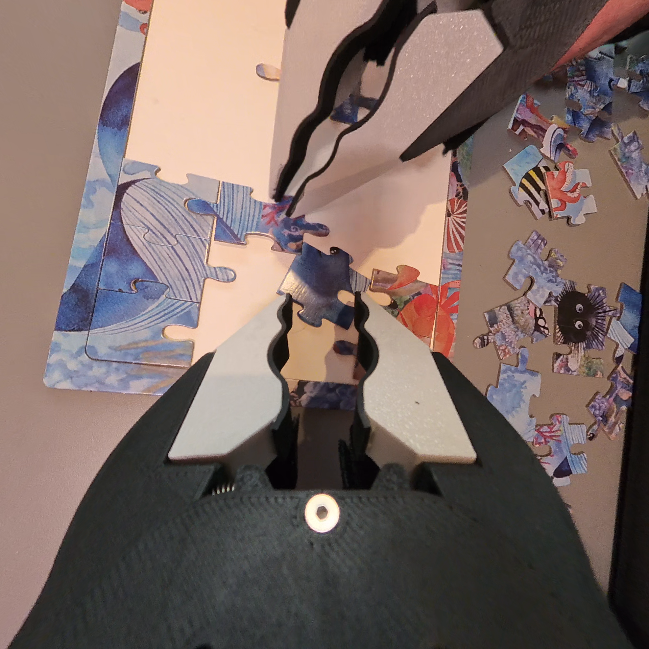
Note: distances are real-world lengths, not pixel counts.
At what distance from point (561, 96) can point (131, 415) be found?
0.363 metres

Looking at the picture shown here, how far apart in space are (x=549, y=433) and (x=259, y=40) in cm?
31.3

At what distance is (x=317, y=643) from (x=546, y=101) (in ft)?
1.045

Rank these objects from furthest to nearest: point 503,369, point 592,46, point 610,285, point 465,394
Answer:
point 610,285 > point 503,369 > point 592,46 > point 465,394

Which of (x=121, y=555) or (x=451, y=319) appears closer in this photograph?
(x=121, y=555)

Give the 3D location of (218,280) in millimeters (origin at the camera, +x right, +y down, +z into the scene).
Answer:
(-57, -24, 147)

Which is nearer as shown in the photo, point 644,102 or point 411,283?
point 411,283

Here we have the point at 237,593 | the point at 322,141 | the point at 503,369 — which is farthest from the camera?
the point at 503,369

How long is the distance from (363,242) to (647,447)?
0.253m

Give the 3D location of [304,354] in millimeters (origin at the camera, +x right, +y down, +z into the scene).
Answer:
(-12, 17, 156)

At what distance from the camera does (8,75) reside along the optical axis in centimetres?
13.0

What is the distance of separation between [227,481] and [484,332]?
0.594 feet

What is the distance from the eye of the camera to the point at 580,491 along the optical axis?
0.638ft

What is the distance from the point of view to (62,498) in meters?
0.127

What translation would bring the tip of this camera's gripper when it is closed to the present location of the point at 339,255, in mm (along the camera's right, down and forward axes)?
(9, -26, 12)

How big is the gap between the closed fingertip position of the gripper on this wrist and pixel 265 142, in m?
0.096

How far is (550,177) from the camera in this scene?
0.200 meters

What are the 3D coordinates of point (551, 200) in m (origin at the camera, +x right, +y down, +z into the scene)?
(0.165, -0.090, 0.199)

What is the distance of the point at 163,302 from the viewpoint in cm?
14.1

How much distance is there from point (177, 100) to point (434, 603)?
216 mm

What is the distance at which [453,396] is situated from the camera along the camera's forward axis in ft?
0.252

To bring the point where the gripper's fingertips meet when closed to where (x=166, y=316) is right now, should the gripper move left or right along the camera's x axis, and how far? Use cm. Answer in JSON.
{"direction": "left", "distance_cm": 8.2}

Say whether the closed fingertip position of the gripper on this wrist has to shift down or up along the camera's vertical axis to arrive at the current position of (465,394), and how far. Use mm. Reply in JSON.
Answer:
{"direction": "down", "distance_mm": 35}

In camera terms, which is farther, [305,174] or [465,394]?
[305,174]

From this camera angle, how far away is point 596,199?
21.3 cm

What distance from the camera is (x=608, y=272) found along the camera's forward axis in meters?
0.213

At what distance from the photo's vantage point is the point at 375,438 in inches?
2.73
